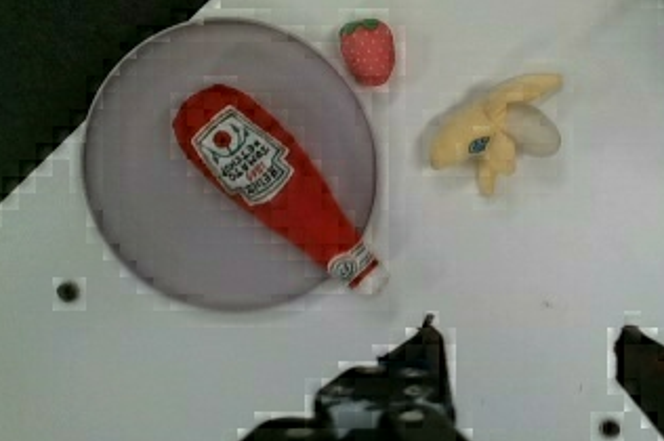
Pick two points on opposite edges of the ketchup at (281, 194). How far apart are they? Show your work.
Real size ≈ 5.9 cm
Edges: (259, 220), (312, 162)
Size in the image = √((312 − 259)² + (220 − 162)²) = 79 px
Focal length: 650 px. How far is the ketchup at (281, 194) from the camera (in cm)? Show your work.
Depth = focal length × real size / size in the image = 650 × 5.9 / 79 = 48.5 cm
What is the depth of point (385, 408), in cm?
11.3
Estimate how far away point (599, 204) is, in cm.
56.3
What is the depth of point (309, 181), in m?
0.497
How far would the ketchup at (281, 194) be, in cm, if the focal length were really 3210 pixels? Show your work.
Depth = focal length × real size / size in the image = 3210 × 5.9 / 79 = 239.7 cm
